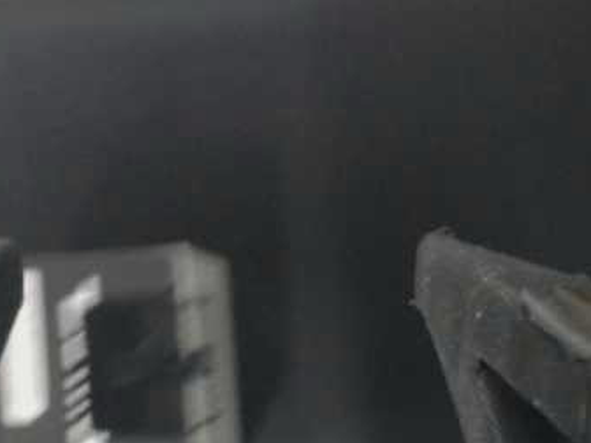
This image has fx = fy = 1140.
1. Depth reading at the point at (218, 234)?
Approx. 31.7 centimetres
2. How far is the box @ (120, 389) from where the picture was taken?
Approx. 26.2 centimetres
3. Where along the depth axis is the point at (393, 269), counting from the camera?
Approx. 31.0 centimetres
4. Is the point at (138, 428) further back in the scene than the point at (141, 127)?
No
